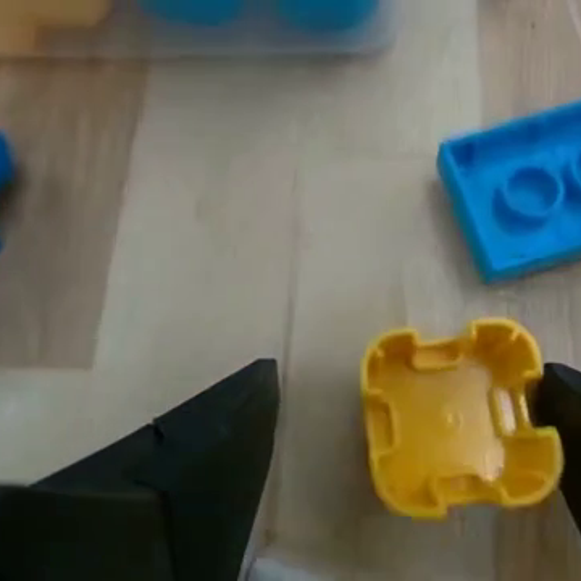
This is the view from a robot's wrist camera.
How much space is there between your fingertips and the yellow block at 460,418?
1.4 centimetres
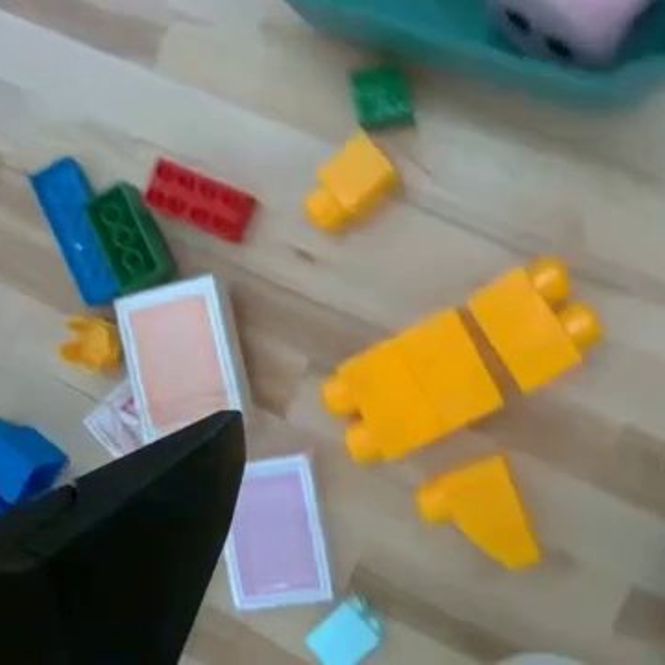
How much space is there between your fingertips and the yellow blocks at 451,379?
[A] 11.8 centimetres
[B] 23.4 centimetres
[B] 23.4 centimetres
